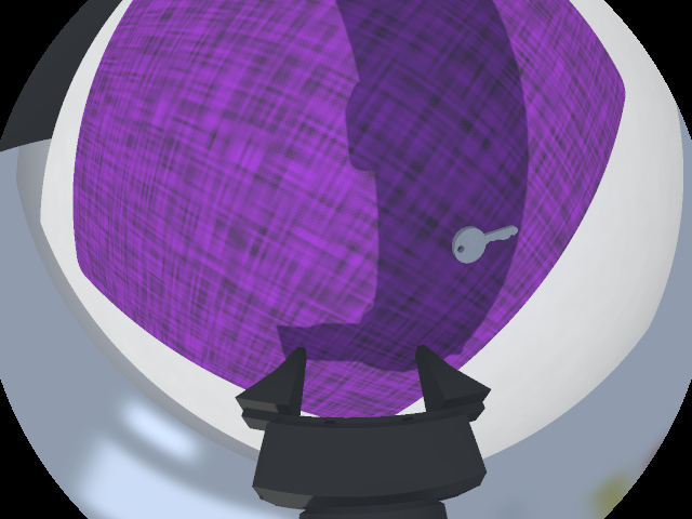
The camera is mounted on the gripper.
Q1. Give me the range from the camera to the key near [477, 241]. Use a full sentence.
A1. The estimated depth of the key near [477, 241] from the camera is 10.3cm.

Q2. What's the depth to the point at [158, 381]? Use a full sentence.
A2. The range from the camera to the point at [158, 381] is 19.0cm.

Q3. i need the depth for the point at [388, 162]
Use a full sentence.
A3. From where the picture was taken, the point at [388, 162] is about 9.2cm away.

Q4. Which is nearer to us in this shot, the point at [311, 307] or the point at [321, 383]? Use a full sentence.
A4. Of the point at [311, 307] and the point at [321, 383], the one in front from the camera's view is the point at [311, 307].

Q5. The point at [600, 241] — depth? Use a full sentence.
A5. The camera sees the point at [600, 241] at a depth of 10.3cm.

Q6. Depth-wise, which is further back, the point at [160, 332] or the point at [421, 135]? Use a full sentence.
A6. Given the point at [160, 332] and the point at [421, 135], the farther one from the lens is the point at [160, 332].

